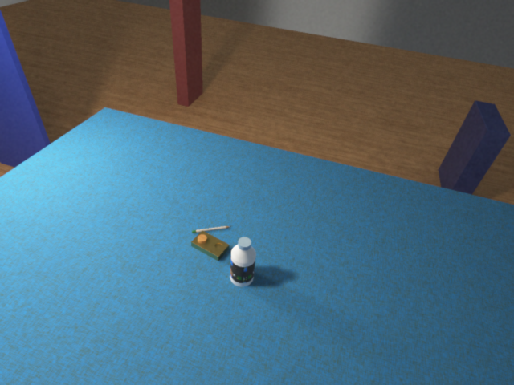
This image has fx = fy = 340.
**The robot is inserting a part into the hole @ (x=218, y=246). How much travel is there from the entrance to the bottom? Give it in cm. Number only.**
0.4

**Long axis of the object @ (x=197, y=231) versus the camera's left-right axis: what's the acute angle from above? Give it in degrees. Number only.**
15

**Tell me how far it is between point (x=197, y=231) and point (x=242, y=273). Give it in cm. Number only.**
21.9

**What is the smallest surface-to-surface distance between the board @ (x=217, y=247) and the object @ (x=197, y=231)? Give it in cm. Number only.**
0.9

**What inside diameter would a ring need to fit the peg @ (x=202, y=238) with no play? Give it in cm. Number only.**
2.5

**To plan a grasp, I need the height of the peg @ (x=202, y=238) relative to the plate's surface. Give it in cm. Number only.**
0.8

